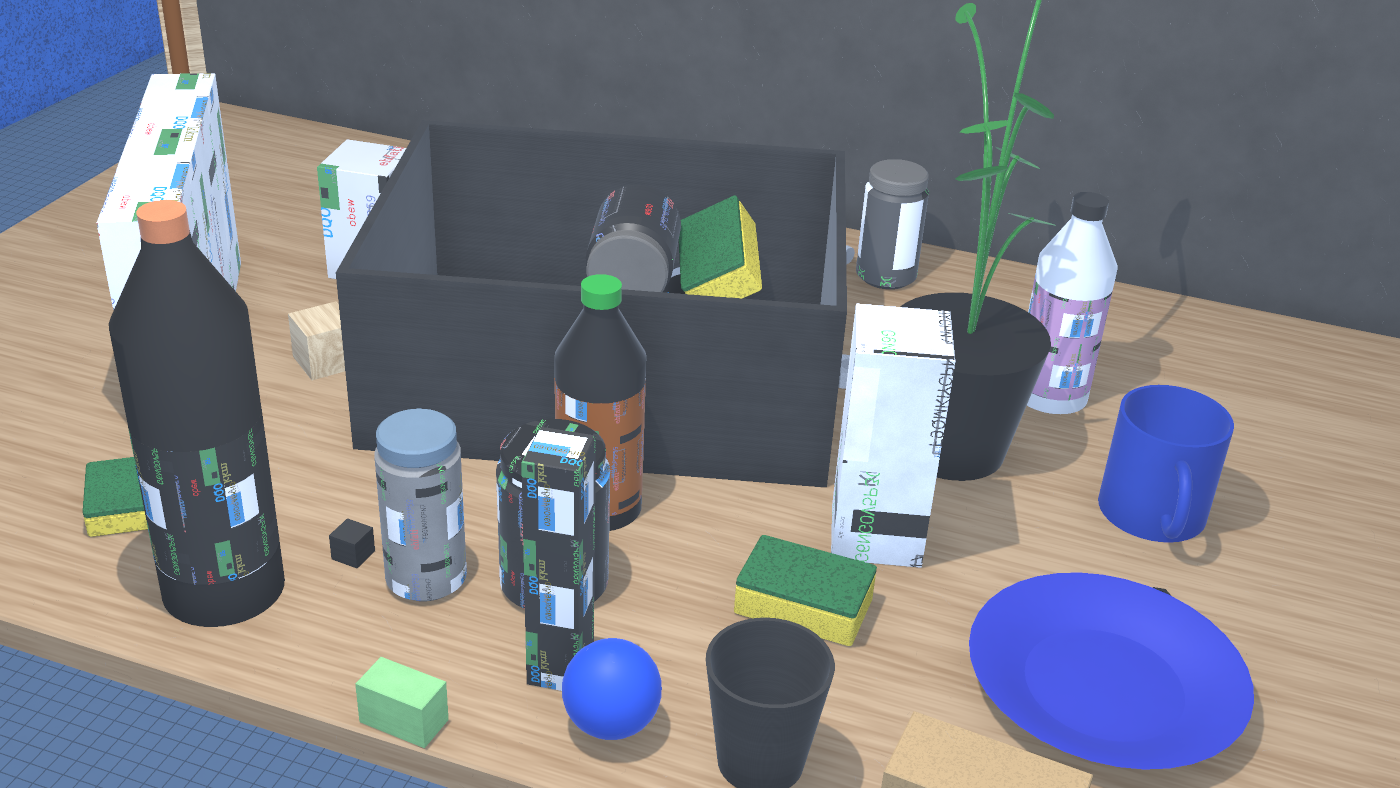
Input: What's the distance from my viewpoint to the jar at [892, 224]? Give it in metres. Number only.
Output: 1.51
Input: Report the depth value at the sponge at [720, 252]. Give it in metres. Number only.
Output: 1.36
Input: Give me the difference in range between pixel [836, 437] and pixel [446, 585], the first being farther. Give it in metres. Number only.
Output: 0.21
